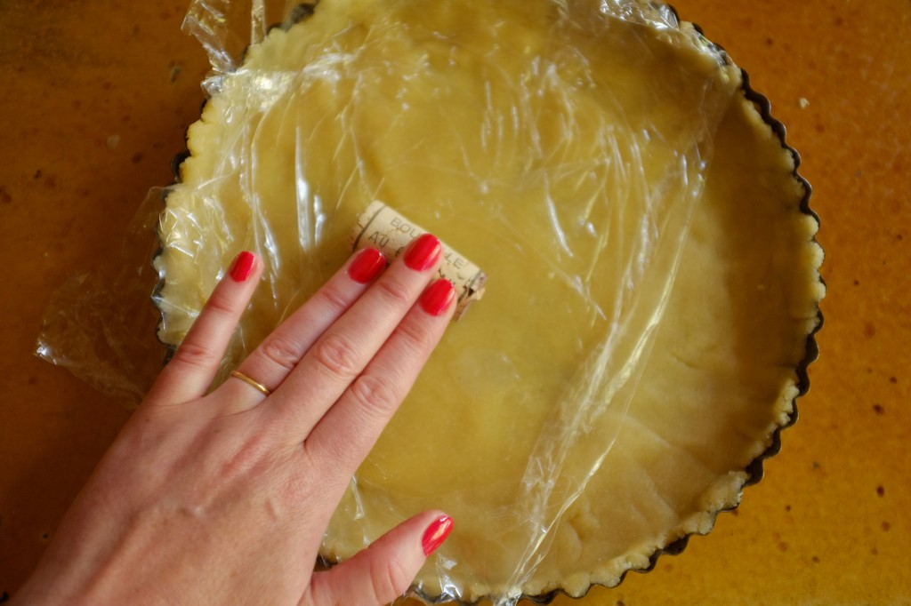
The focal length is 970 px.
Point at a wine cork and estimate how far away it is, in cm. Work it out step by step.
Pixel: (399, 237)
Edge pixels: (361, 216), (483, 292)
Apparent size = sqrt((483 - 361)**2 + (292 - 216)**2) = 144 px
True size ~ 4.5 cm
Depth = focal length * true size / apparent size = 970 * 4.5 / 144 = 30.3 cm
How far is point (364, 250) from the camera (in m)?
0.30
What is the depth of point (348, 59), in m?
0.33
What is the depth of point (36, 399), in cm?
34.9
